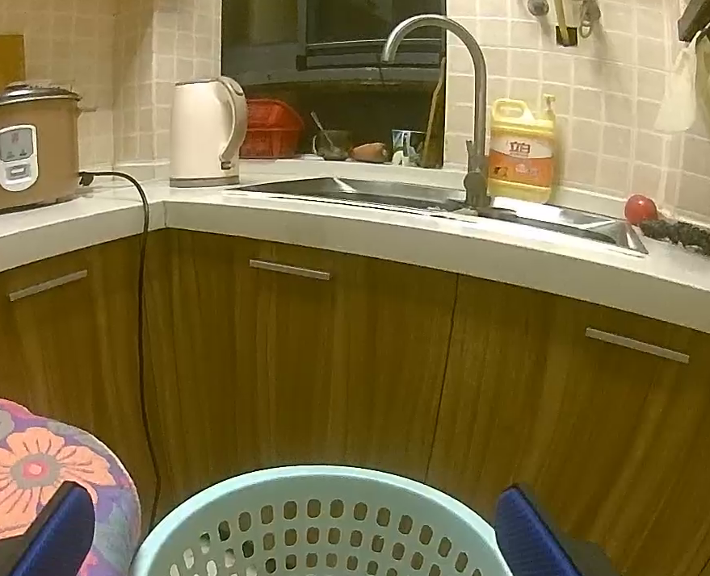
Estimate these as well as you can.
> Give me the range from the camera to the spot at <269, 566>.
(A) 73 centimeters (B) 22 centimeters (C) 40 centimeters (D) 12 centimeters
C
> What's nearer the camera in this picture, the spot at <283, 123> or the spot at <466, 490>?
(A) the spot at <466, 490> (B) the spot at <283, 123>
A
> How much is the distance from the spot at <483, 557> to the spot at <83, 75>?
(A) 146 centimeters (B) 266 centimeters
A
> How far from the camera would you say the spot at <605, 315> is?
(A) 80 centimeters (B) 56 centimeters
B
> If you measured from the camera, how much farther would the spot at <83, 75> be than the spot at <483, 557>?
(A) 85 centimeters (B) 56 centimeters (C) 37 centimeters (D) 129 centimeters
A
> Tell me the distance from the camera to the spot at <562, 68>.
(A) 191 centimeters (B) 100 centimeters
B
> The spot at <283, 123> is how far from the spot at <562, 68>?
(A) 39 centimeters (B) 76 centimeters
B
